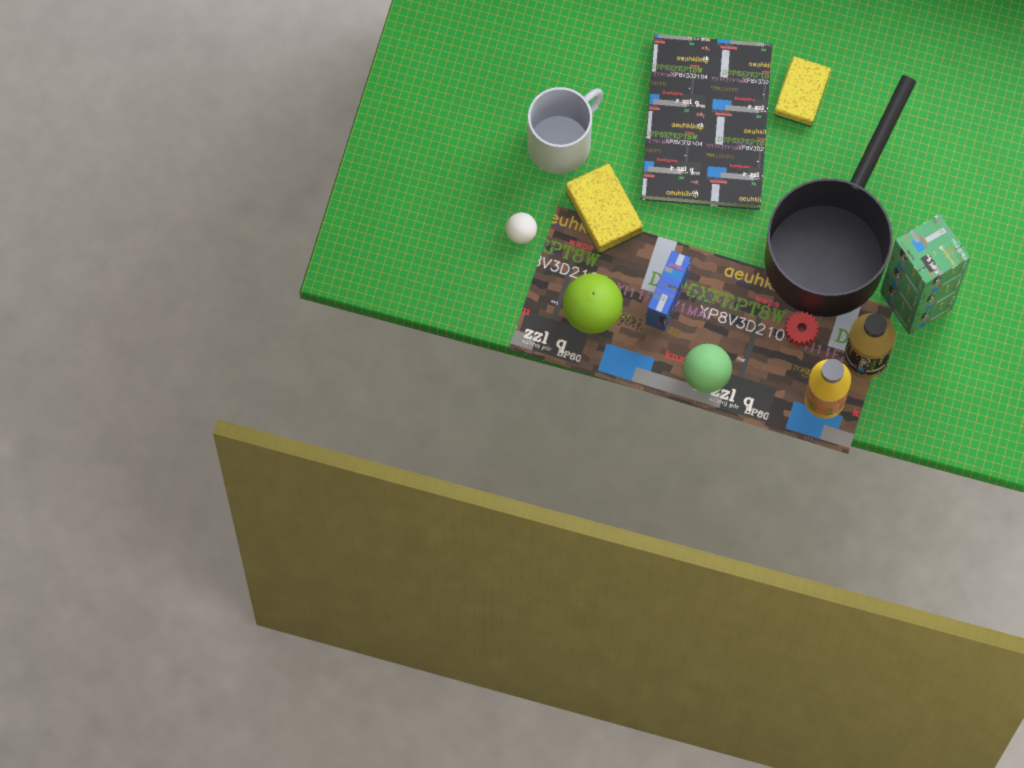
Find the distance between the book at (x=706, y=122) and the camera. I need it in m. Just the number.
=> 5.33
The spot at pixel (x=34, y=496) and the spot at pixel (x=875, y=668): which one is nearer to the camera?
=> spot at pixel (x=875, y=668)
Quick one: depth of the bottle at (x=869, y=345) in m? Just the number.
=> 5.14
Is the separation between the box at (x=668, y=291) and the camera under 3m?
=> no
